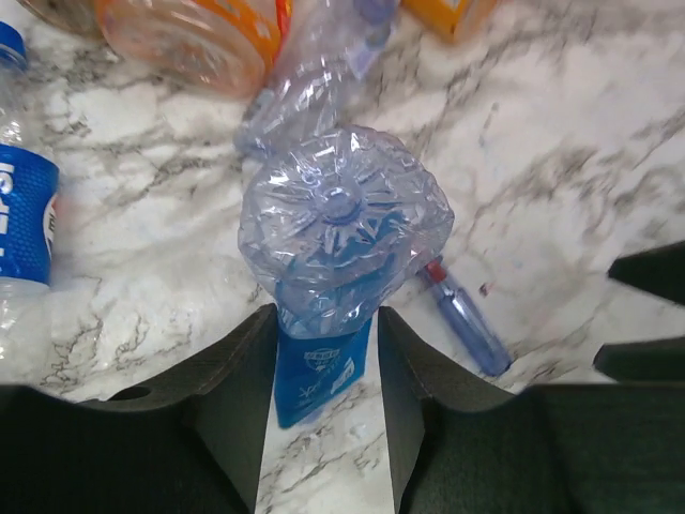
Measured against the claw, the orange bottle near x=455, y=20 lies right.
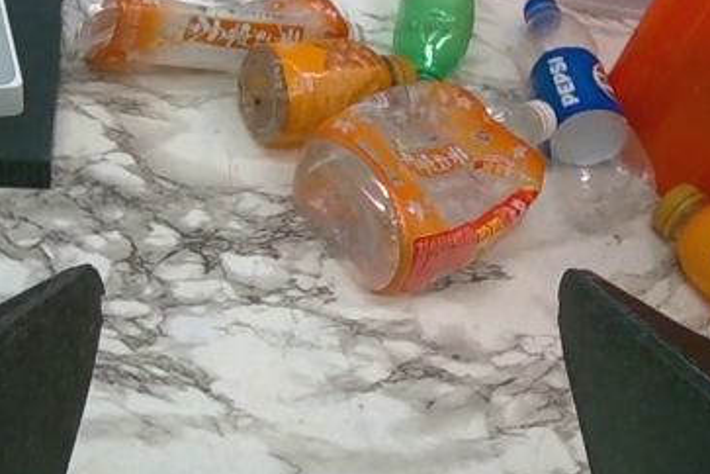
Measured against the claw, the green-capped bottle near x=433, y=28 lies right.
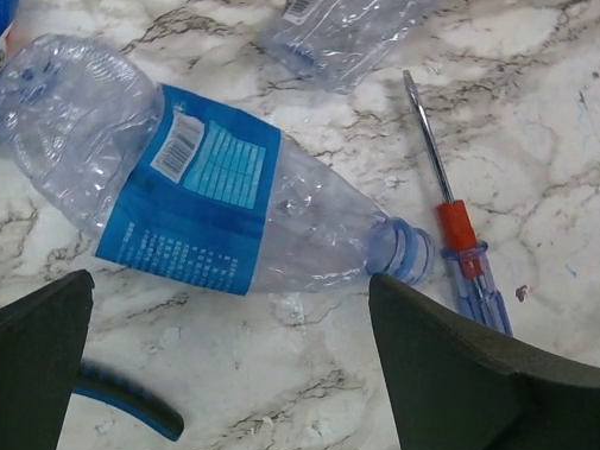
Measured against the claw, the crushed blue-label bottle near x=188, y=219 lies left.
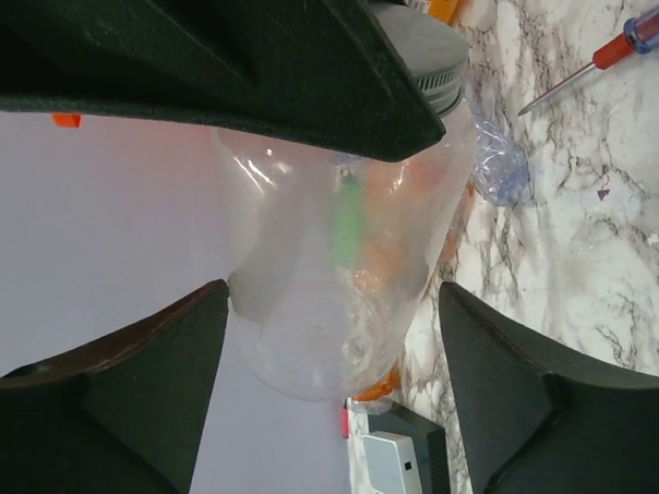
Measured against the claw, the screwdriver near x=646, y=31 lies right.
